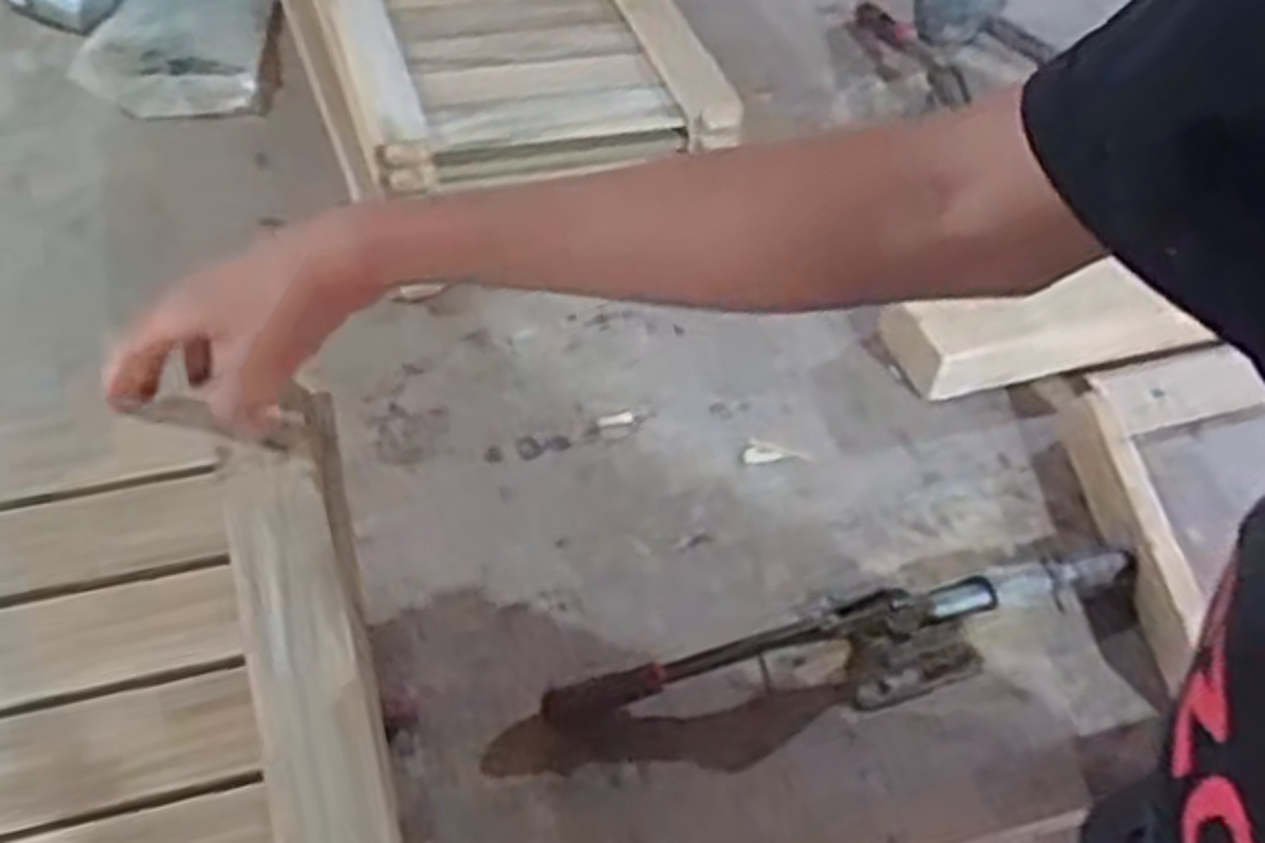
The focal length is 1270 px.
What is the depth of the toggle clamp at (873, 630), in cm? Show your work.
Endpoints: (553, 727), (1122, 552)
True size ~ 36.2 cm
Size in pixels = sqrt((1122 - 553)**2 + (727 - 552)**2) = 595 px
Depth = focal length * true size / size in pixels = 1270 * 36.2 / 595 = 77.3 cm
